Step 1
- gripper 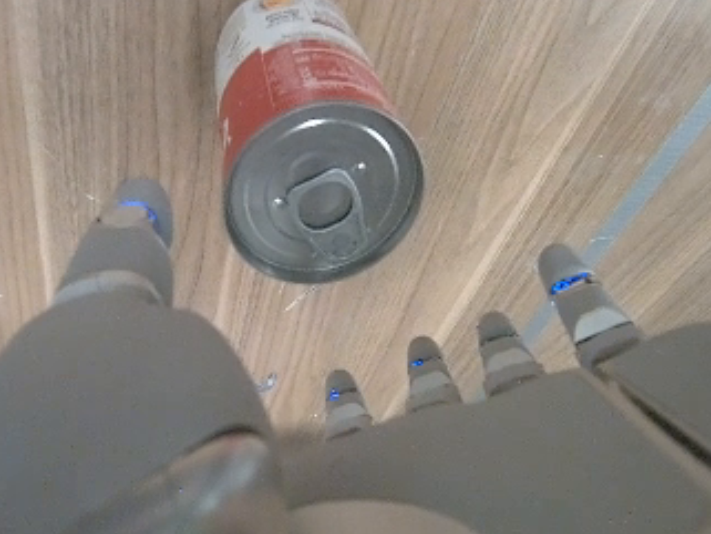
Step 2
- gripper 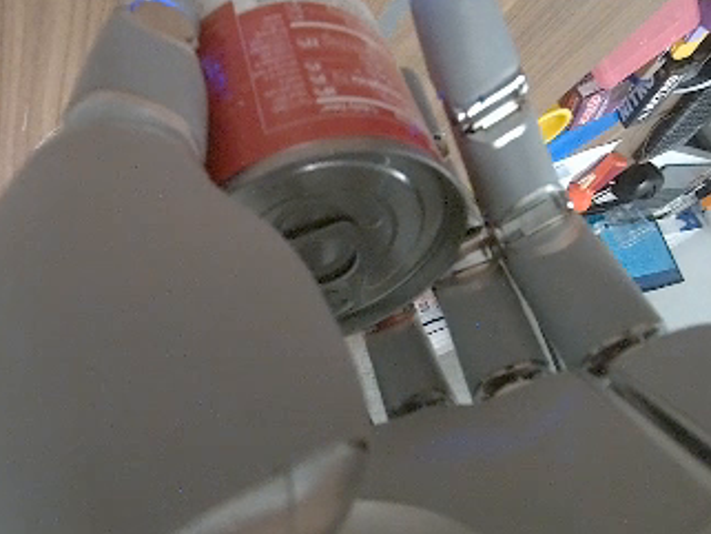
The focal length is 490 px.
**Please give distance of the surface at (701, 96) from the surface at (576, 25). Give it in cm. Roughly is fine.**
66

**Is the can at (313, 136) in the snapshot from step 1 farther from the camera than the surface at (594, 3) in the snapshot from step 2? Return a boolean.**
False

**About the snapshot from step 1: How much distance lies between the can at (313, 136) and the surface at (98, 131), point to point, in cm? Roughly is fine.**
14

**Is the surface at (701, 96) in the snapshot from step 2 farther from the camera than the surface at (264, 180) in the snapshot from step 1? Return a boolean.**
True

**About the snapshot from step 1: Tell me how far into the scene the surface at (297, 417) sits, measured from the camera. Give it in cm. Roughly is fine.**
43

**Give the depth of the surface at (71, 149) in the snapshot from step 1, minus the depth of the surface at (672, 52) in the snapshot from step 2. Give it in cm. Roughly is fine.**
-55

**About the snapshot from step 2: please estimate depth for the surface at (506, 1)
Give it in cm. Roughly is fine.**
39

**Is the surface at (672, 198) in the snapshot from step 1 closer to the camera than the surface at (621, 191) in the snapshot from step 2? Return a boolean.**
True

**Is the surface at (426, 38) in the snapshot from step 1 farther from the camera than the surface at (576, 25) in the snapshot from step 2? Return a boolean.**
False

